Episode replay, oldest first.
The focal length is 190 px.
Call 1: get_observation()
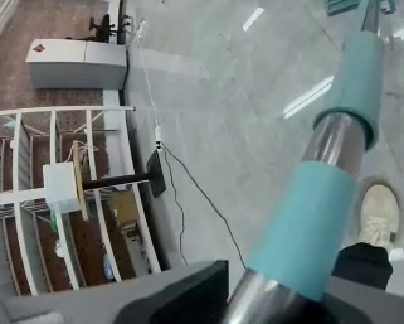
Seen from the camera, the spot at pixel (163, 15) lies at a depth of 1.54 m.
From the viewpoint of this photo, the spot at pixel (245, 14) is 0.70 m away.
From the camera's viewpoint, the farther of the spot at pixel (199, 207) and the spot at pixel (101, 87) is the spot at pixel (101, 87).
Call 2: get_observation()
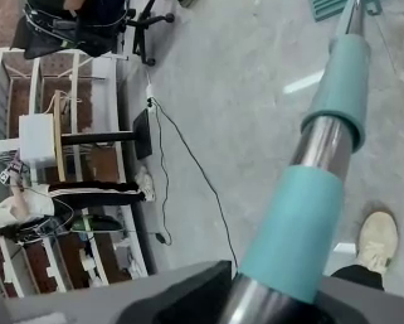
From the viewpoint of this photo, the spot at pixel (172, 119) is 1.21 m away.
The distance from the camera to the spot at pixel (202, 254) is 1.07 m.
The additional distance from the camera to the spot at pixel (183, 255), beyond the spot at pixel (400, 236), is 1.00 m.
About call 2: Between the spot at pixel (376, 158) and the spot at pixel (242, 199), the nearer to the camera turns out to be the spot at pixel (376, 158).
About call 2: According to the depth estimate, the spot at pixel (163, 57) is 1.28 m from the camera.
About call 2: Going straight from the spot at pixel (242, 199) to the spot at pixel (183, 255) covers 0.80 m.
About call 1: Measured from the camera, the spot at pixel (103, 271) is 2.05 m away.
